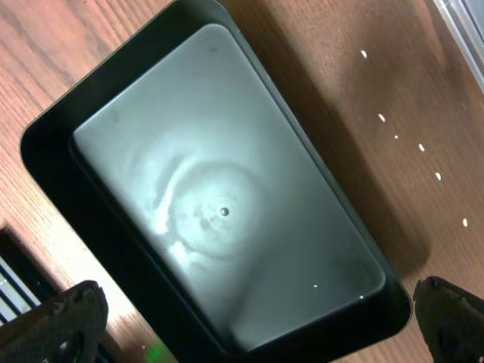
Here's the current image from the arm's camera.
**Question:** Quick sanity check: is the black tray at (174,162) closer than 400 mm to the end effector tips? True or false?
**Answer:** true

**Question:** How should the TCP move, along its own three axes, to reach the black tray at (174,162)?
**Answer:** 67 mm to the left, 35 mm down, 178 mm forward

